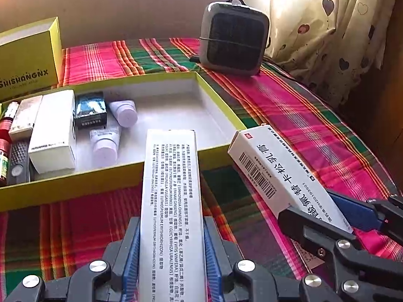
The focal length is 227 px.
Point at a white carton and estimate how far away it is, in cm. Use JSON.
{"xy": [53, 133], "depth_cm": 19.4}
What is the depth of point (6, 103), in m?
0.23
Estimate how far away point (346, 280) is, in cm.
6.3
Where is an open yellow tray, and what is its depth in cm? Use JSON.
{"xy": [101, 179], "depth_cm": 18.1}
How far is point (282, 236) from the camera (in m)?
0.18
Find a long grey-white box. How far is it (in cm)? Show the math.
Position in the image: (172, 236)
Edges: (140, 236), (203, 236)
Span in the image = 203 - 140 = 63 px
Real span ≈ 3.1 cm
Depth = focal length * real span / span in the image = 227 * 3.1 / 63 = 11.2 cm
